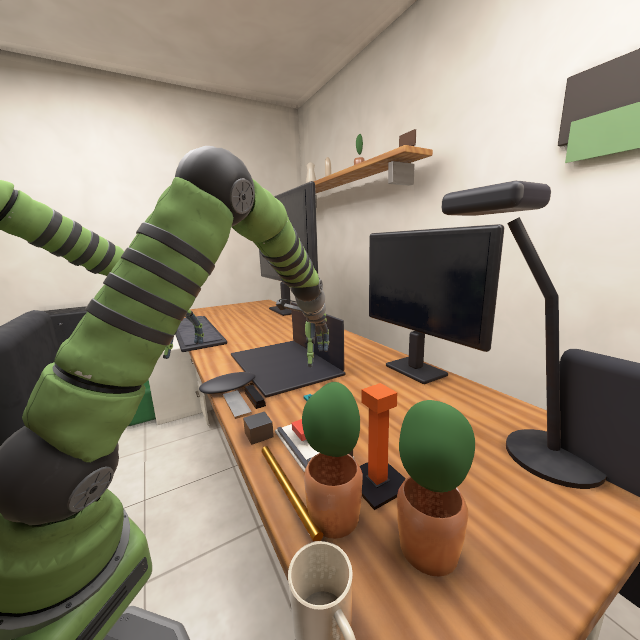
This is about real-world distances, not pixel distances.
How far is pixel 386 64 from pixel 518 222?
2083 millimetres

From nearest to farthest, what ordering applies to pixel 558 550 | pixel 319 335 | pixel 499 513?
pixel 558 550, pixel 499 513, pixel 319 335

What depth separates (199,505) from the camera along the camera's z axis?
1491 mm

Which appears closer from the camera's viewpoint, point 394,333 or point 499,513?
point 499,513

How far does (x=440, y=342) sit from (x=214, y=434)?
64.66 inches

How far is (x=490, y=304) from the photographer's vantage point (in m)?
0.843

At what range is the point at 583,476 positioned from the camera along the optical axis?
60.5 cm

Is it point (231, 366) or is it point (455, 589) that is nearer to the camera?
point (455, 589)

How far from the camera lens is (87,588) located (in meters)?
0.388

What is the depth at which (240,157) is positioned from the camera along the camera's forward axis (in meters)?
2.957

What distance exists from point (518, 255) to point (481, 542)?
141.0 centimetres

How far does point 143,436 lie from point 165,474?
49.0 centimetres

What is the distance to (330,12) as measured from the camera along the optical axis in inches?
72.48

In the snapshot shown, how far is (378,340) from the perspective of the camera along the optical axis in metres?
2.556

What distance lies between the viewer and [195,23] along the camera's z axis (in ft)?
6.210

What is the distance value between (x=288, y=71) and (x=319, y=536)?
309.2cm

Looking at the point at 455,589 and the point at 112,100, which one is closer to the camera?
the point at 455,589

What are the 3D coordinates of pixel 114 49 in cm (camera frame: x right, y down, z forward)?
(-144.0, -189.5, 211.1)

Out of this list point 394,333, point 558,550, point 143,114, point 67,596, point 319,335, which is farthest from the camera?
point 143,114

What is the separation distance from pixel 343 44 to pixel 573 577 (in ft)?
9.506

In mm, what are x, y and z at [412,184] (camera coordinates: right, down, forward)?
(575, -842, 1872)

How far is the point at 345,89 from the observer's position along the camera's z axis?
2.440m

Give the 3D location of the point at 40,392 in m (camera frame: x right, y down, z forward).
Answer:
(-0.298, 0.077, 0.322)
